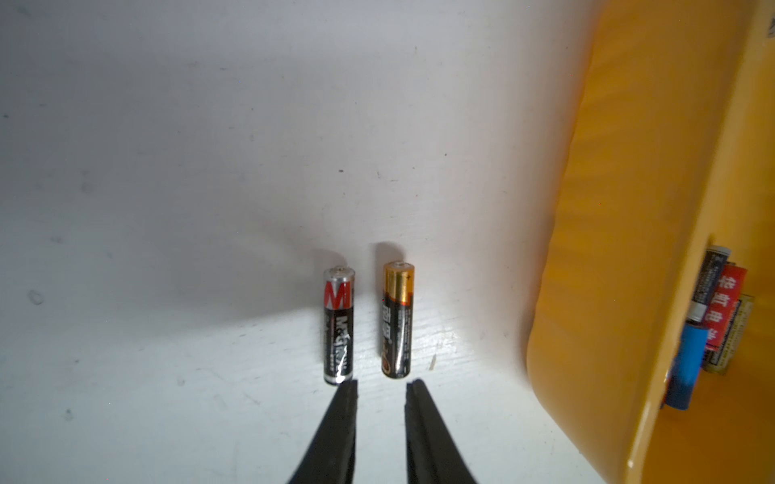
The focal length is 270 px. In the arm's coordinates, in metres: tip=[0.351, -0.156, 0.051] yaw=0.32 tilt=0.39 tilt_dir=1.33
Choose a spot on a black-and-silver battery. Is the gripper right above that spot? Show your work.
Black-and-silver battery: at (338, 331)
Spot straight below the gripper: (367, 337)
Offset right in the picture ≈ -0.014 m
Offset up in the picture ≈ 0.011 m
Picture right, in the arm's axes = (cos(yaw), sin(yaw)) = (cos(0.32), sin(0.32)) = (0.949, 0.315)
Picture up, in the arm's axes = (-sin(yaw), cos(yaw)) = (-0.315, 0.949)
Move = offset right × picture right + offset up × picture up = -0.014 × (0.949, 0.315) + 0.011 × (-0.315, 0.949) = (-0.017, 0.006) m
Target = tip + move = (0.351, -0.156) + (-0.017, 0.006) = (0.334, -0.150) m
Distance to move = √((-0.017)² + 0.006²) = 0.018 m
Lined up (within 0.02 m)? 0.018 < 0.02, so yes
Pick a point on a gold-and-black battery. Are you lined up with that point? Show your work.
Gold-and-black battery: at (396, 321)
Spot straight below the gripper: (367, 337)
Offset right in the picture ≈ 0.012 m
Offset up in the picture ≈ 0.013 m
Picture right, in the arm's axes = (cos(yaw), sin(yaw)) = (cos(0.32), sin(0.32)) = (0.949, 0.315)
Picture up, in the arm's axes = (-sin(yaw), cos(yaw)) = (-0.315, 0.949)
Move = offset right × picture right + offset up × picture up = 0.012 × (0.949, 0.315) + 0.013 × (-0.315, 0.949) = (0.007, 0.016) m
Target = tip + move = (0.351, -0.156) + (0.007, 0.016) = (0.358, -0.140) m
Distance to move = √(0.007² + 0.016²) = 0.017 m
Lined up (within 0.02 m)? 0.017 < 0.02, so yes
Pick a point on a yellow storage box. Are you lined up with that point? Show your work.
Yellow storage box: at (608, 251)
Spot straight below the gripper: (367, 337)
Offset right in the picture ≈ 0.084 m
Offset up in the picture ≈ 0.045 m
Picture right, in the arm's axes = (cos(yaw), sin(yaw)) = (cos(0.32), sin(0.32)) = (0.949, 0.315)
Picture up, in the arm's axes = (-sin(yaw), cos(yaw)) = (-0.315, 0.949)
Move = offset right × picture right + offset up × picture up = 0.084 × (0.949, 0.315) + 0.045 × (-0.315, 0.949) = (0.066, 0.069) m
Target = tip + move = (0.351, -0.156) + (0.066, 0.069) = (0.417, -0.087) m
Distance to move = √(0.066² + 0.069²) = 0.095 m
Lined up (within 0.02 m)? 0.095 ≥ 0.02, so no
